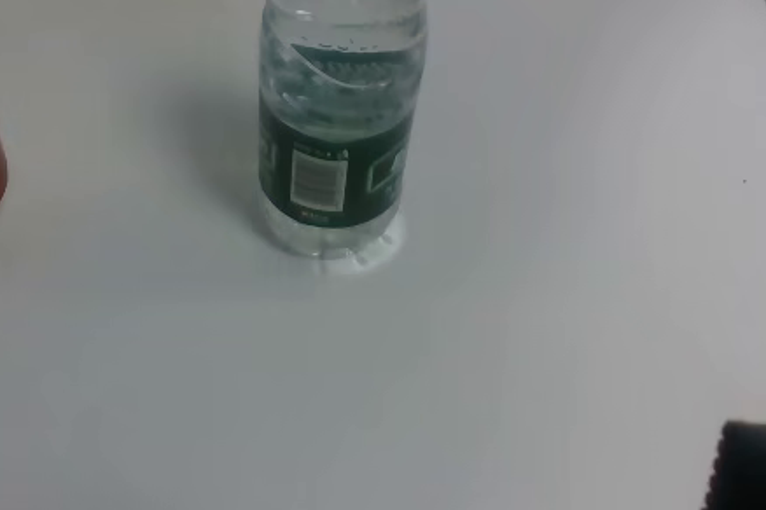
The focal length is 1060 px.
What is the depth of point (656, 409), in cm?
40.2
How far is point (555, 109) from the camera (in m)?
0.49
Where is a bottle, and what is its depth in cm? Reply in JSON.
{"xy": [340, 74], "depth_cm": 35.6}
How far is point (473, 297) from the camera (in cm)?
43.2
